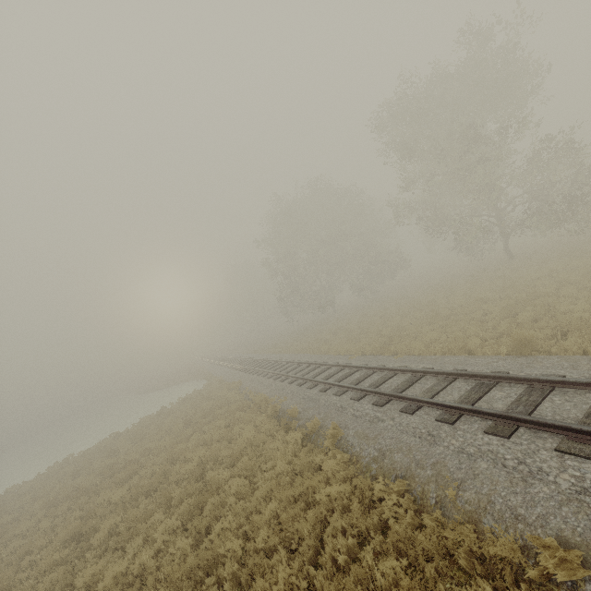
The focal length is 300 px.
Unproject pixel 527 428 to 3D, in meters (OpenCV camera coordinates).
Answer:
(4.47, 2.57, 5.68)

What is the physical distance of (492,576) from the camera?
13.7 feet

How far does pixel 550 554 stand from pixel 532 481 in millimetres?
1290

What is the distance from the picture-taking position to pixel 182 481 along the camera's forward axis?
10922mm

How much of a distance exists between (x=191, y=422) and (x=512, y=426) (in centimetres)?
1697

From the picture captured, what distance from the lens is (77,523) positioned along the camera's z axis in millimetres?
10438

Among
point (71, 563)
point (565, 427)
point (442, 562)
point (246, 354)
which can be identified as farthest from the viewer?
point (246, 354)

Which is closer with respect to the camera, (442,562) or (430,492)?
(442,562)

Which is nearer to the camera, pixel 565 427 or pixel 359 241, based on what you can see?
pixel 565 427

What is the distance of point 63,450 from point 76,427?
1974cm

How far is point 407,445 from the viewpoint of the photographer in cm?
696

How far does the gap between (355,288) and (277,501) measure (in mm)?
31961

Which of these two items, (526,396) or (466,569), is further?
(526,396)

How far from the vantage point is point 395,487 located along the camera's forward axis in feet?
19.7

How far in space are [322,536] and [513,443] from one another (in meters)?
4.20

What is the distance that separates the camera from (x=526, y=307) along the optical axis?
1253 cm

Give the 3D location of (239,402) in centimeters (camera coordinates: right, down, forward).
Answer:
(-331, 632, 1750)

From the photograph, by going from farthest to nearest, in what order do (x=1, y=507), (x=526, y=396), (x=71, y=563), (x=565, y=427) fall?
(x=1, y=507) → (x=71, y=563) → (x=526, y=396) → (x=565, y=427)

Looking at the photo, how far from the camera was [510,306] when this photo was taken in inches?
518

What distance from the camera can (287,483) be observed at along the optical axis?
26.7ft

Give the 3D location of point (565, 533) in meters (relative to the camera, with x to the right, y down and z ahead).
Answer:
(3.57, 3.14, 3.91)

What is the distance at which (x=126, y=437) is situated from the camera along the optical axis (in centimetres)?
2116
